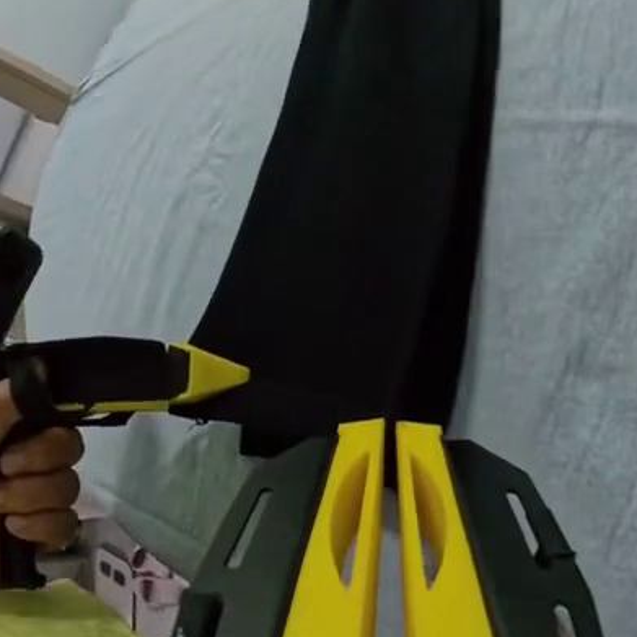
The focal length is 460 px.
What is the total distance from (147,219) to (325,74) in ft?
0.885

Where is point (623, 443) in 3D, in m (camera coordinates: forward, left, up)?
(0.204, -0.165, -0.060)

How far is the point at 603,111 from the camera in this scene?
27.3 centimetres

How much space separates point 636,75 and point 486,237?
17.8 centimetres

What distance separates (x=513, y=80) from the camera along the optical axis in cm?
32.3

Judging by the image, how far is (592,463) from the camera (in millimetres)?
210

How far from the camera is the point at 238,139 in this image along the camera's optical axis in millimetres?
497

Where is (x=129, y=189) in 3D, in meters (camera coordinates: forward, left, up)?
(0.623, 0.264, 0.189)

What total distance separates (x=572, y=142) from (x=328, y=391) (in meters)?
0.244

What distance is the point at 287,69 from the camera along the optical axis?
0.496 m

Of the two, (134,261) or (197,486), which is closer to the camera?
(197,486)

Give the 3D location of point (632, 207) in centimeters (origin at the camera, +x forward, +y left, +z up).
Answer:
(24.1, -18.8, 8.1)

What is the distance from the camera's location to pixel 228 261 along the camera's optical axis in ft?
1.367

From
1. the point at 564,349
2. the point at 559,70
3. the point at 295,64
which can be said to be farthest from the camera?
the point at 295,64

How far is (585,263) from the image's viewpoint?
248mm

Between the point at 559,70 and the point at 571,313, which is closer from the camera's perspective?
the point at 571,313

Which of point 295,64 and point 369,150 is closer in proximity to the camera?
point 369,150

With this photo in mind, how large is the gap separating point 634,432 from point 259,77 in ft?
1.743

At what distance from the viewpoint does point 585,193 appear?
0.262 m

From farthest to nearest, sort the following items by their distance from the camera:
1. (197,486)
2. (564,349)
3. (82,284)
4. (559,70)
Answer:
(82,284) > (197,486) > (559,70) > (564,349)

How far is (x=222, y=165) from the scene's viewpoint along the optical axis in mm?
496

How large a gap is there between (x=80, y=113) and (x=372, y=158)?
0.894 meters

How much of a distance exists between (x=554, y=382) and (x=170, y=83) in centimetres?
70.6
